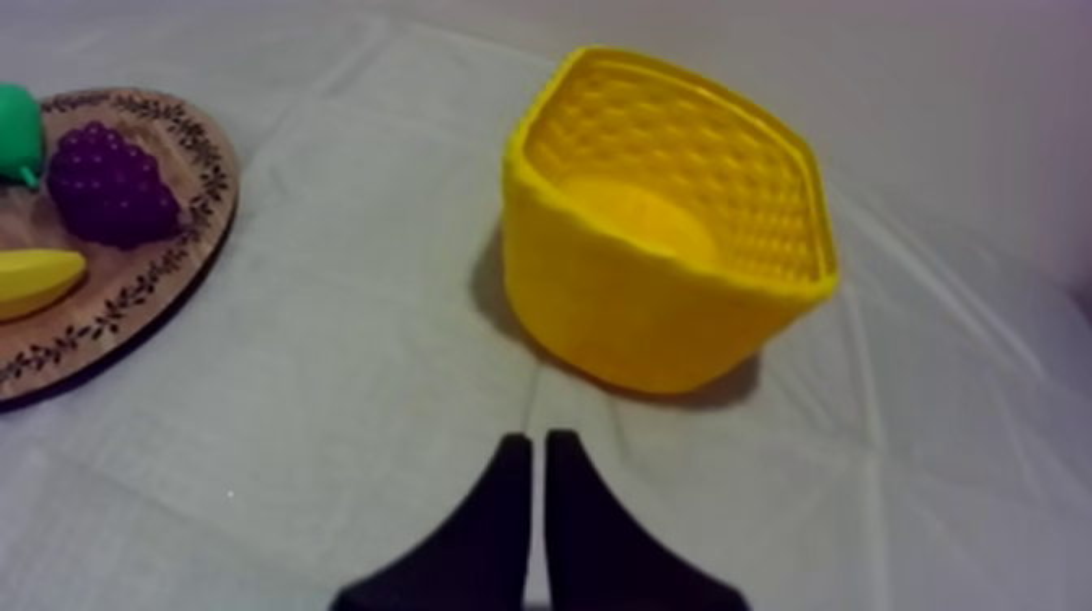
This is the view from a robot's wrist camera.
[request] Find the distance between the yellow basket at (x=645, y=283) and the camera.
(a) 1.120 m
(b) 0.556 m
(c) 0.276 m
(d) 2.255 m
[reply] c
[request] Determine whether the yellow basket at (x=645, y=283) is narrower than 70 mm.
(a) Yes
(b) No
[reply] b
